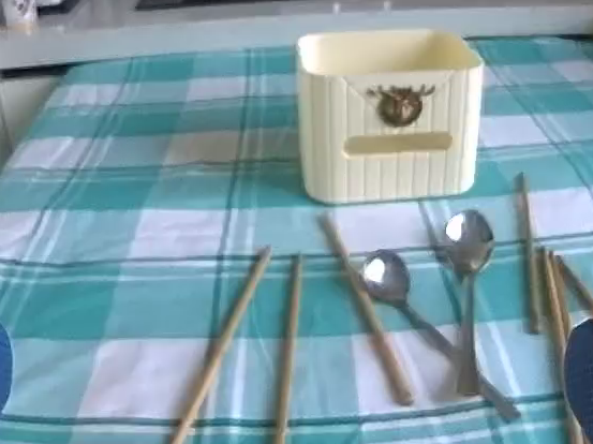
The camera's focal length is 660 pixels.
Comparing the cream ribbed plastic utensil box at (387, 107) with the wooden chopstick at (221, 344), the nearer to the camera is the wooden chopstick.
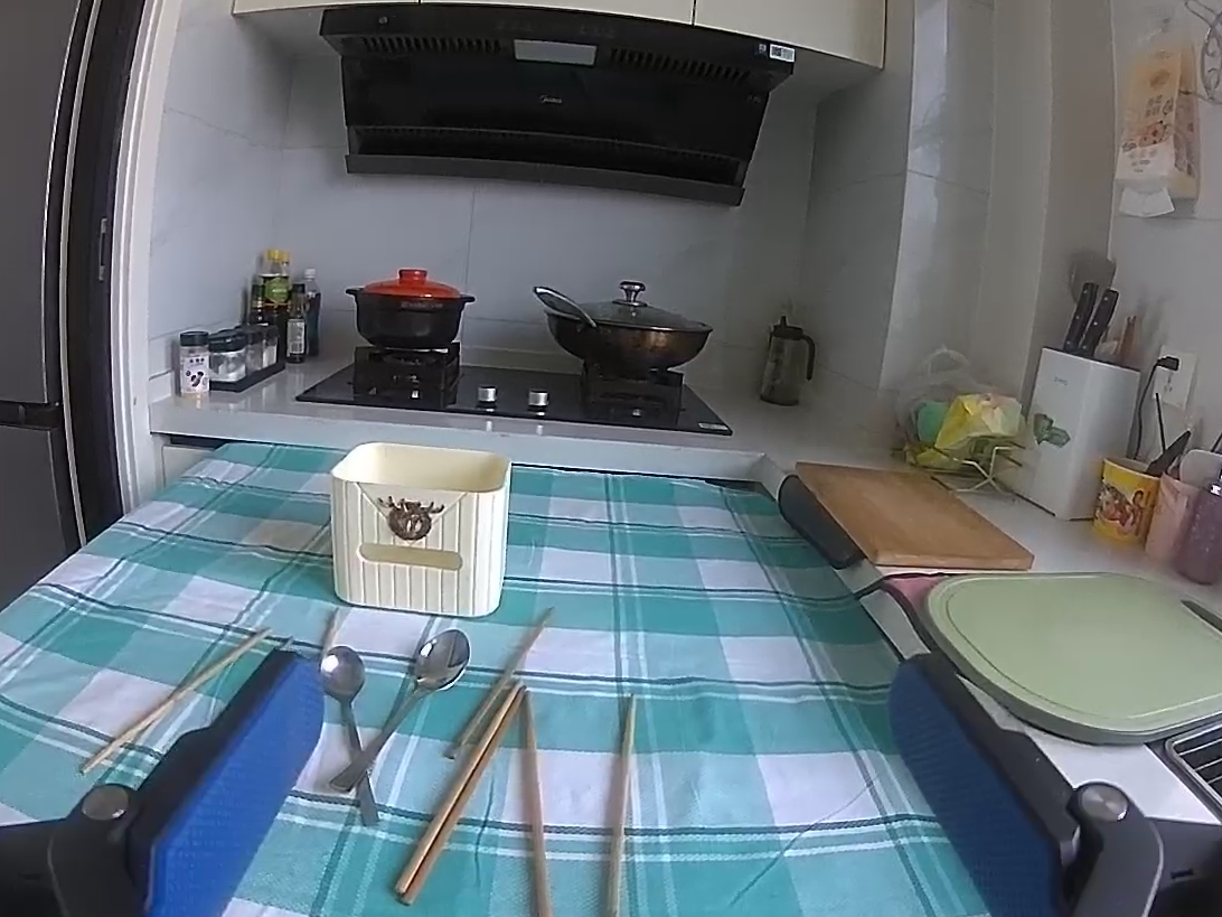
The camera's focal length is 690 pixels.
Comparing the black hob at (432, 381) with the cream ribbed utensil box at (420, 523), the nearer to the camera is the cream ribbed utensil box.
